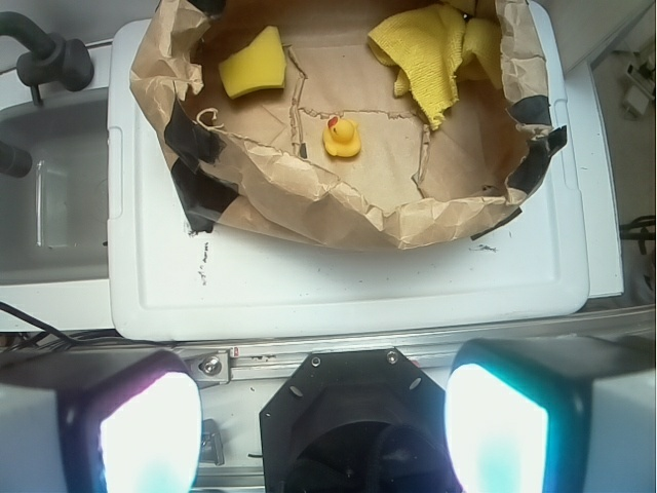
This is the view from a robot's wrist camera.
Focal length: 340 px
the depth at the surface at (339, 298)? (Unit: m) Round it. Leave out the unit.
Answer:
0.28
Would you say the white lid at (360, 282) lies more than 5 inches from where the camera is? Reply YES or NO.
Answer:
YES
